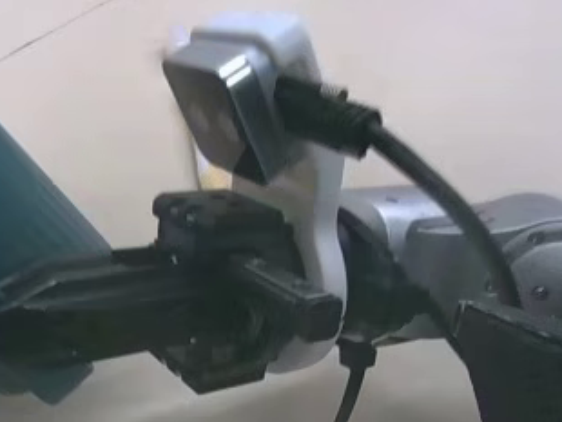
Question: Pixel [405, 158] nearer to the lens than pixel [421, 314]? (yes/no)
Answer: Yes

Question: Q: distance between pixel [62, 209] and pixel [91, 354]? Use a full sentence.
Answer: Measured in 3D, the distance from pixel [62, 209] to pixel [91, 354] is 5.4 cm.

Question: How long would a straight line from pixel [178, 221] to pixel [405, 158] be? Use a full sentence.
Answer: As the crow flies, pixel [178, 221] to pixel [405, 158] is 6.9 cm.

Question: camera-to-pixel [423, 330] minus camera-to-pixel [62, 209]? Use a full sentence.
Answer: In this image, pixel [423, 330] is behind pixel [62, 209] by roughly 3.9 cm.

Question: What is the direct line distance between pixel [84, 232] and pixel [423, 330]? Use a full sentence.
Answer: Measured in 3D, the distance from pixel [84, 232] to pixel [423, 330] is 12.9 cm.

